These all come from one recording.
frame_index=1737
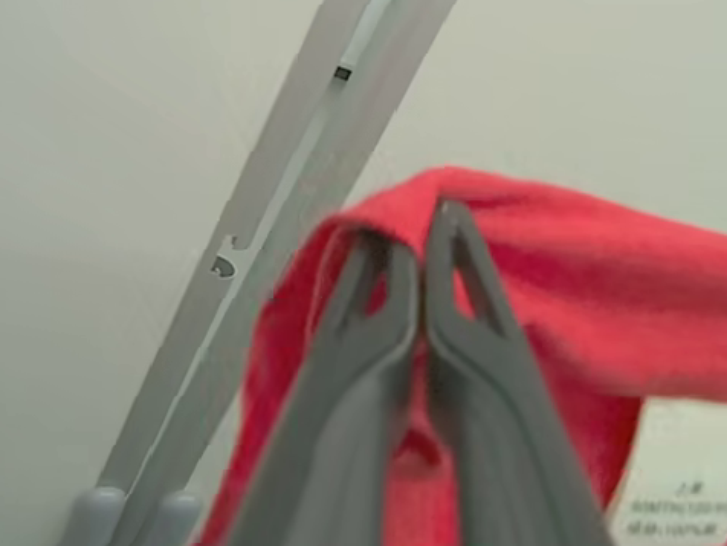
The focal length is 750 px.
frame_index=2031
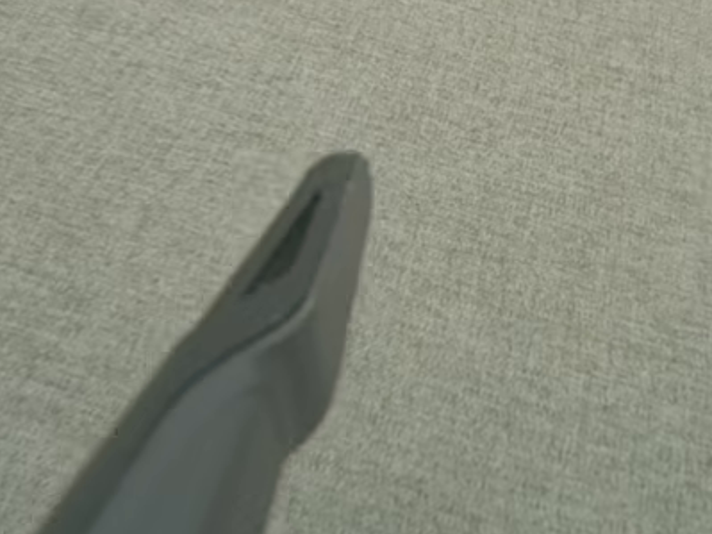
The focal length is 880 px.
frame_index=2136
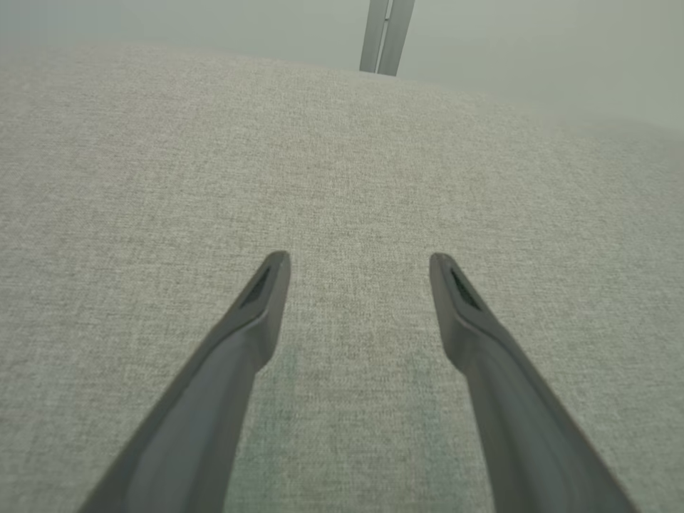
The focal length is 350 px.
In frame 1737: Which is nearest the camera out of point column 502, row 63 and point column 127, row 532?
point column 502, row 63

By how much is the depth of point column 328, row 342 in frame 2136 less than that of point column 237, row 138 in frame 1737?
0.365 metres

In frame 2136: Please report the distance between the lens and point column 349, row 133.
approx. 0.238 metres

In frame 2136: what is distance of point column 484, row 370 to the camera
approx. 0.072 metres

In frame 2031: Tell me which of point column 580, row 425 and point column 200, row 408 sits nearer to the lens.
point column 200, row 408

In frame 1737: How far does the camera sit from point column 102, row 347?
approx. 0.575 metres

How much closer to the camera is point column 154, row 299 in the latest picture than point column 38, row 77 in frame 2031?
0.074 metres

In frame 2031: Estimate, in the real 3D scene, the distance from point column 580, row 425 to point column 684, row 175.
approx. 0.071 metres

